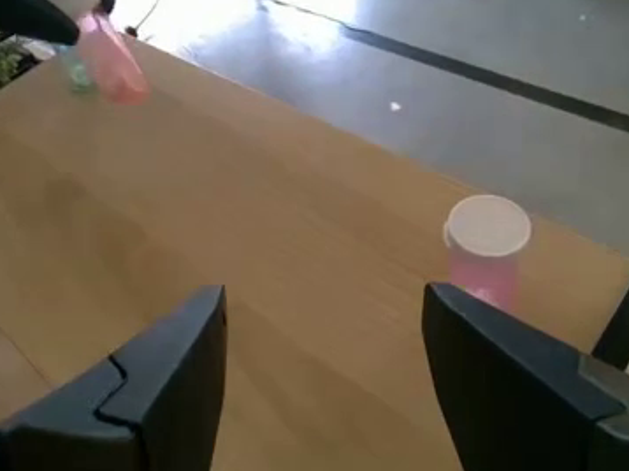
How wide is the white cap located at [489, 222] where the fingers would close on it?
approximately 0.026 m
